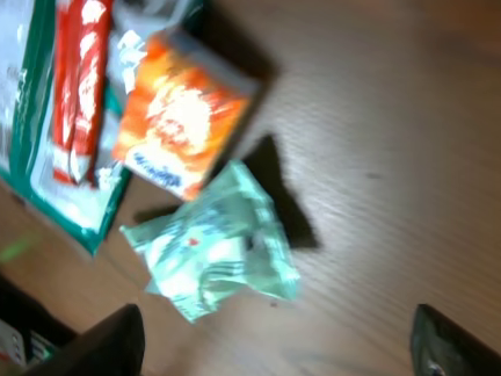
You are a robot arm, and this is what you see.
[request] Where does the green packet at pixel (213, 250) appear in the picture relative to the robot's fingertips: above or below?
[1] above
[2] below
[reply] [1] above
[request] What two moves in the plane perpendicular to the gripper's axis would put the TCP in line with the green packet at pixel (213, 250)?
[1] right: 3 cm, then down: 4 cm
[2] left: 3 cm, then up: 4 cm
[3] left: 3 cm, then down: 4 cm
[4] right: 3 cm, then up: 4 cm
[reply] [3] left: 3 cm, then down: 4 cm
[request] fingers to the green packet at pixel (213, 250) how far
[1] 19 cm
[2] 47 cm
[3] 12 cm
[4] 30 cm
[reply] [3] 12 cm
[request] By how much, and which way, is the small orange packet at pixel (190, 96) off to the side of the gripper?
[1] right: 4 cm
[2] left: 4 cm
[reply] [2] left: 4 cm
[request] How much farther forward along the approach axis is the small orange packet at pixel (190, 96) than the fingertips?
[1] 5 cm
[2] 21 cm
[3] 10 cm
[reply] [3] 10 cm
